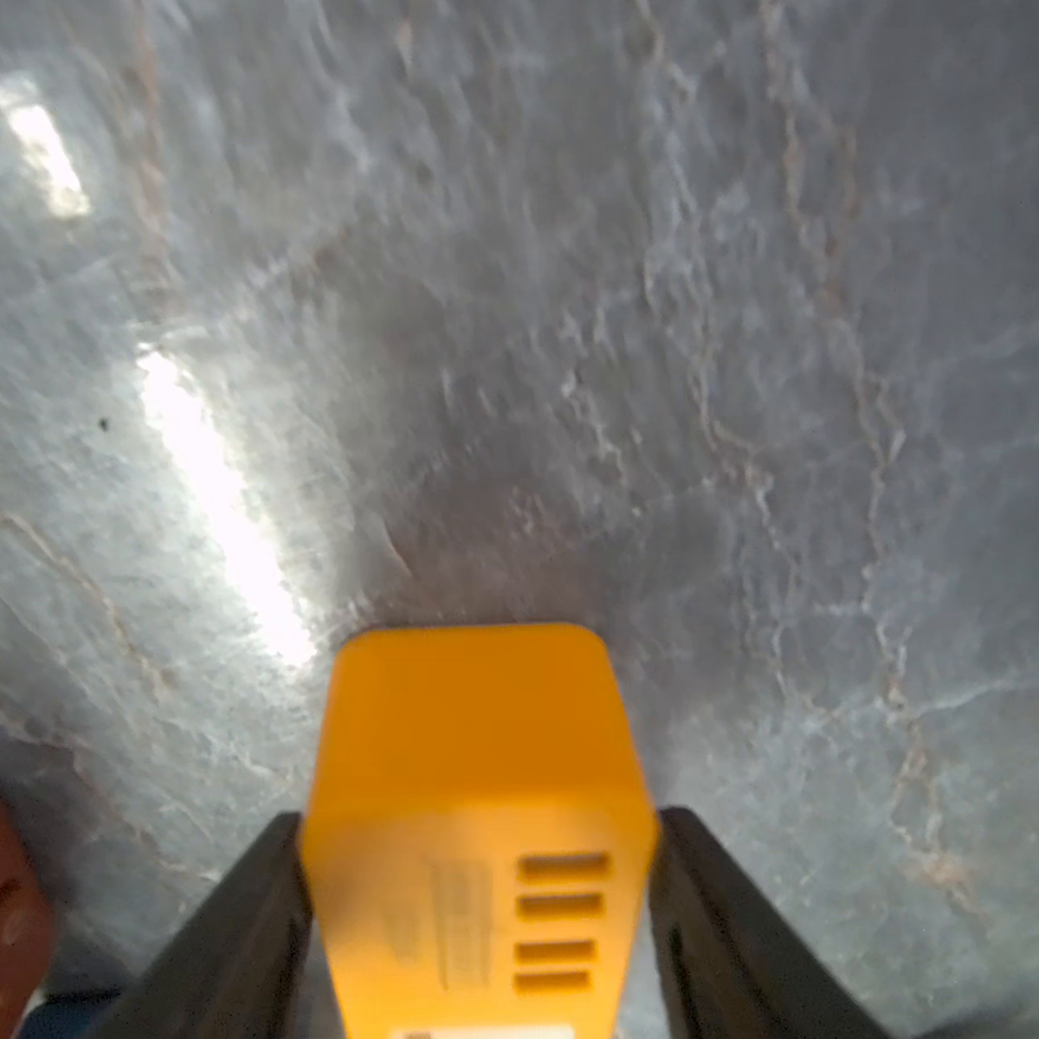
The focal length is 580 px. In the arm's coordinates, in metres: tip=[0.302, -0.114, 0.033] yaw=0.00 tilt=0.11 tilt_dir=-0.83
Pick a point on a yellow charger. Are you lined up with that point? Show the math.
Yellow charger: pixel (478, 824)
Spot straight below the gripper: (469, 842)
Offset right in the picture ≈ 0.001 m
Offset up in the picture ≈ 0.019 m
Picture right, in the arm's axes = (cos(yaw), sin(yaw)) = (cos(0.00), sin(0.00)) = (1.000, 0.000)
Picture up, in the arm's axes = (-sin(yaw), cos(yaw)) = (0.000, 1.000)
Move = offset right × picture right + offset up × picture up = 0.001 × (1.000, 0.000) + 0.019 × (0.000, 1.000) = (0.001, 0.019) m
Goal = tip + move = (0.302, -0.114) + (0.001, 0.019) = (0.303, -0.095) m
Length of the move = √(0.001² + 0.019²) = 0.019 m
Lined up (within 0.02 m)? 0.019 < 0.02, so yes
